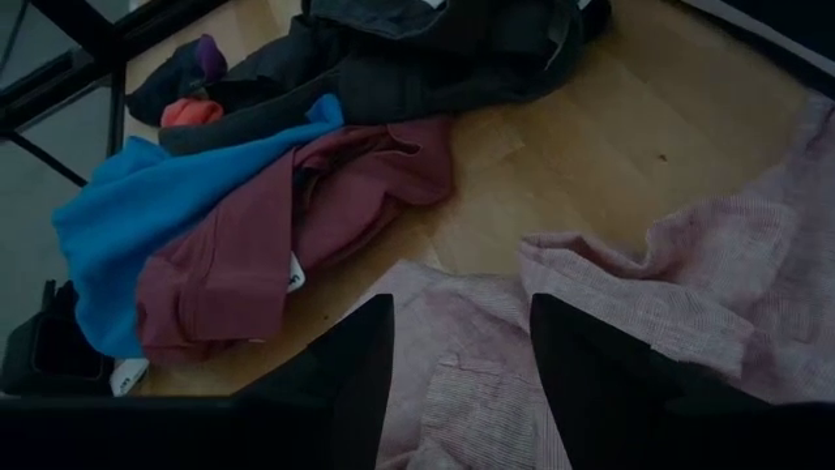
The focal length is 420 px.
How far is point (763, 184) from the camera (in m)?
0.228
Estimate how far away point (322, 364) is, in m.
0.067
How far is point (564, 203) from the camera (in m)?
0.260
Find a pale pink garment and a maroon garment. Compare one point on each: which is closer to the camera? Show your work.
Pale pink garment: pixel (723, 298), depth ≈ 16.7 cm
Maroon garment: pixel (215, 278), depth ≈ 22.8 cm
Depths: 16.7 < 22.8
Closer: pale pink garment
